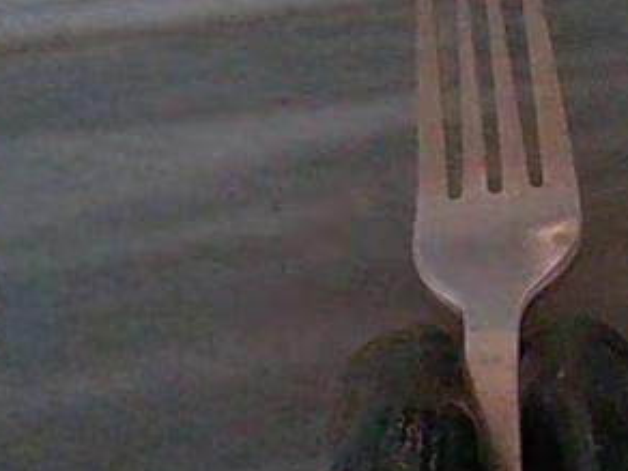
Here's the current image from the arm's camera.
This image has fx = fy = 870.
**Question:** Along the viewing direction, how far away is the spot at pixel (553, 416)? Use a full sentence.
**Answer:** The spot at pixel (553, 416) is at a depth of 7.4 centimetres.

**Question:** Measure the straight-line distance from the spot at pixel (278, 353) to the spot at pixel (117, 198). Use a full sentence.
**Answer:** The distance separating the spot at pixel (278, 353) and the spot at pixel (117, 198) is roughly 4.6 centimetres.

**Question:** Please identify which of the spot at pixel (278, 353) and the spot at pixel (276, 186) is nearest the camera. Use a full sentence.
**Answer:** Of the spot at pixel (276, 186) and the spot at pixel (278, 353), the one nearer the lens is the spot at pixel (278, 353).

**Question:** Looking at this photo, what's the depth of the spot at pixel (598, 450)? Use a full sentence.
**Answer:** Looking through the camera, the spot at pixel (598, 450) is about 6.6 centimetres away.

